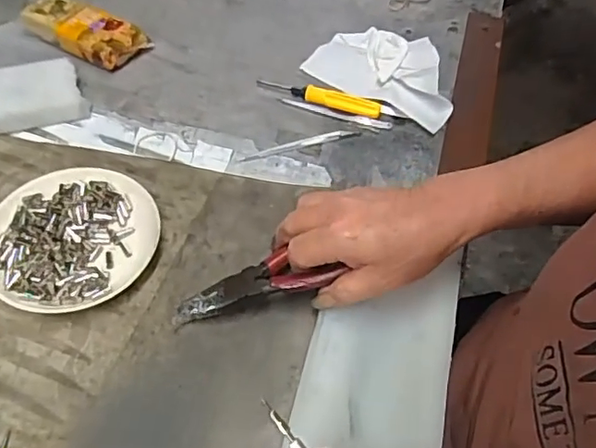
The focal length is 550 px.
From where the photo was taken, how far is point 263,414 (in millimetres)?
348

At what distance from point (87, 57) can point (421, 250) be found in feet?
1.210

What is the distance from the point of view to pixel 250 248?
421 millimetres

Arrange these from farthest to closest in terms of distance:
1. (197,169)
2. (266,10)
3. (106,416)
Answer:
(266,10) → (197,169) → (106,416)

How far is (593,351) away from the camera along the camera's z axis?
237mm

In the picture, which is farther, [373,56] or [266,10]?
[266,10]

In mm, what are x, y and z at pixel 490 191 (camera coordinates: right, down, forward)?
(120, -21, 337)

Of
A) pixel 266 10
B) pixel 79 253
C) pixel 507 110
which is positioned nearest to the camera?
pixel 79 253

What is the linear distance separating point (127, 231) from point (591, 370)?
0.323 metres

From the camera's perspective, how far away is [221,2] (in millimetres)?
588

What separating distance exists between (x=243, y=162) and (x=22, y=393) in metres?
0.229

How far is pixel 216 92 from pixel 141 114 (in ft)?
0.232

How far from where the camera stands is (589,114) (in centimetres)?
142.6

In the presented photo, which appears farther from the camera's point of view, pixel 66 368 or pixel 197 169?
pixel 197 169

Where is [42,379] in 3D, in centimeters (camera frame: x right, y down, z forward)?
(-16.4, 10.0, 36.6)

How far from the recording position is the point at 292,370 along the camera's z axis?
1.196 ft

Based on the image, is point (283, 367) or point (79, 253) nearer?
point (283, 367)

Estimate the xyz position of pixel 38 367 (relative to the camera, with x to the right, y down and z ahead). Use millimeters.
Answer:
(-169, 94, 370)

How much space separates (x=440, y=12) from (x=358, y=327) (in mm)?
366

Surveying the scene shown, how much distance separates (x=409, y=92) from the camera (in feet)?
1.625

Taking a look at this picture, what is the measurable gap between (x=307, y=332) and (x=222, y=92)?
255mm

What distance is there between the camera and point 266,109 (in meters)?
0.497

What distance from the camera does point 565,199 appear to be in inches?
13.39
